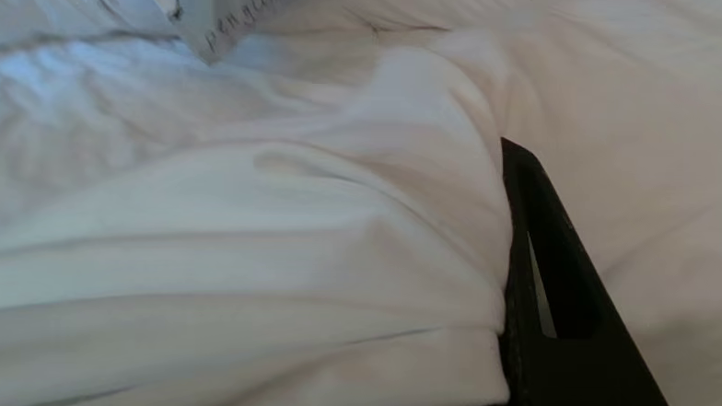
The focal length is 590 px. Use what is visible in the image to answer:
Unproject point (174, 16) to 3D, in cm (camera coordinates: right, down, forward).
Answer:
(-23.0, -23.3, 75.2)

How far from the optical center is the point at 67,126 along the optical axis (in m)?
0.74

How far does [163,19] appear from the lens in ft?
2.83

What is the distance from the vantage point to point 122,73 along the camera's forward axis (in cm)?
83.7

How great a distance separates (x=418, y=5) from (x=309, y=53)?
7.76 inches

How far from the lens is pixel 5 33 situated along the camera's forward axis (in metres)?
0.83

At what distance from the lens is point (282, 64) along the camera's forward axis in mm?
870

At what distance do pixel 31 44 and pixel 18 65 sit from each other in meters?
0.04

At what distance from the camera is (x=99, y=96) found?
792 mm

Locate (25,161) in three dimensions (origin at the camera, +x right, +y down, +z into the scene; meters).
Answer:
(-0.366, -0.047, 0.689)

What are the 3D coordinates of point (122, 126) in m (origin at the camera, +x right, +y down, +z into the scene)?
(-0.285, -0.093, 0.742)

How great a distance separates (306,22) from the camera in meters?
0.93

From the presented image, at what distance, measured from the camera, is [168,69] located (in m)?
0.85

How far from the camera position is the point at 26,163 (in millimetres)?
686
